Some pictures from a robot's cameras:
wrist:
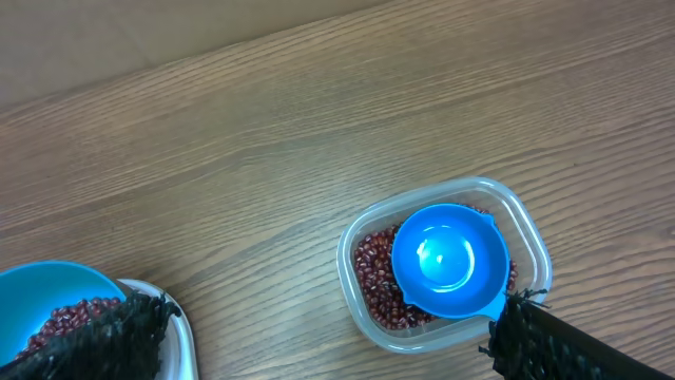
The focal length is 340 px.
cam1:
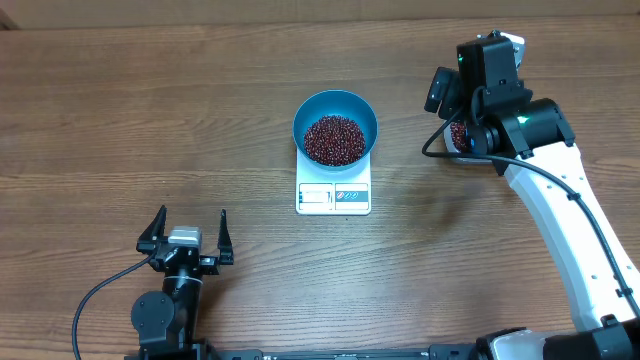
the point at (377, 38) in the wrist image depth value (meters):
0.434
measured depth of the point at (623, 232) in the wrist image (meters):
0.341
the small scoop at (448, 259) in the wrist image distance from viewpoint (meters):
0.291
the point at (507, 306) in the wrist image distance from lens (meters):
0.092
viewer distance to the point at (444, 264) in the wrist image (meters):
0.290
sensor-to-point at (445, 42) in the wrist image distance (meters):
0.428
